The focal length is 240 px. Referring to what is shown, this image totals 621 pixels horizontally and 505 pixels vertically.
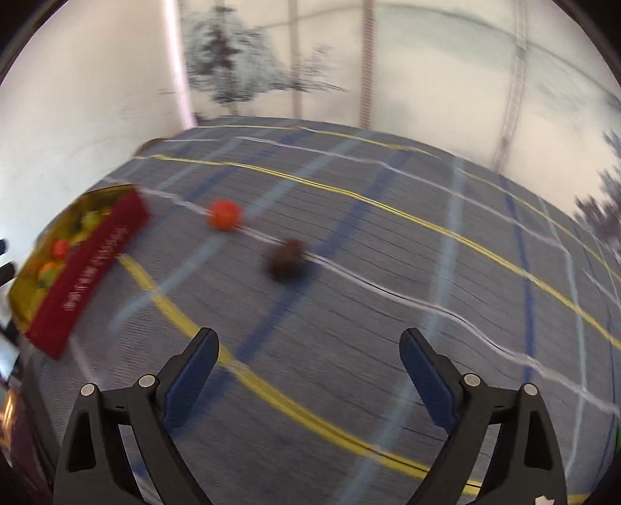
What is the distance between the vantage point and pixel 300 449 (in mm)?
107

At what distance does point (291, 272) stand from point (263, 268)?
0.035 metres

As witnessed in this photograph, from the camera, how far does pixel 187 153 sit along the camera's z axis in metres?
0.422

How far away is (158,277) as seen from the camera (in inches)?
7.66

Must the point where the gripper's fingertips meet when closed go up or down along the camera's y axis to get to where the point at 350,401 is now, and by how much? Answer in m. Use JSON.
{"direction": "down", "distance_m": 0.046}

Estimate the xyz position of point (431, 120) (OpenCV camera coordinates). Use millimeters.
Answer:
(403, -469, 601)

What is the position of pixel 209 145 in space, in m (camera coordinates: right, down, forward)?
(-0.214, -0.255, 0.439)

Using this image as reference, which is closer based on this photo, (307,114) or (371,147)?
(371,147)

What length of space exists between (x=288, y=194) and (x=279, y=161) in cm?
10.6

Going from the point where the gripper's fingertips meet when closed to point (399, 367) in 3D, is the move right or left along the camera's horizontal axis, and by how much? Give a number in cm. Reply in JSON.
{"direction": "right", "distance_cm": 5.9}

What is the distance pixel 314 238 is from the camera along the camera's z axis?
0.223 metres

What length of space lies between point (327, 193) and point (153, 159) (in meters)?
0.452

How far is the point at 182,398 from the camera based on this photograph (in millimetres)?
66

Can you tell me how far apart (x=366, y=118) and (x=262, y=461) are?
36.59 inches

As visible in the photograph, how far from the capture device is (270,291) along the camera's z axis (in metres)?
0.183

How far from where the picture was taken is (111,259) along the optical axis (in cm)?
20.6

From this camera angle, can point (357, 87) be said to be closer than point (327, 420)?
No

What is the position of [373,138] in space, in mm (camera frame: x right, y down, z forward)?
(133, -254, 425)

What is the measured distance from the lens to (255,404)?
126 mm

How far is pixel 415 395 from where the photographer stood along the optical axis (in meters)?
0.123

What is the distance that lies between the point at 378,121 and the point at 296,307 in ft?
2.631

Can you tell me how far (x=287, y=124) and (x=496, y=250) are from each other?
0.515m

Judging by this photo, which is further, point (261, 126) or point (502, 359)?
point (261, 126)

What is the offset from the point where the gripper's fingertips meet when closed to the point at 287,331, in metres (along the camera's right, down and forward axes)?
(-0.015, 0.010, 0.031)

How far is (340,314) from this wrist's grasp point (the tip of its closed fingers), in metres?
0.045

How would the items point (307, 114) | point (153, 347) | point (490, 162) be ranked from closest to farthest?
point (153, 347) → point (490, 162) → point (307, 114)

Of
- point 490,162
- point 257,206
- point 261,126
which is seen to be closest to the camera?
point 257,206
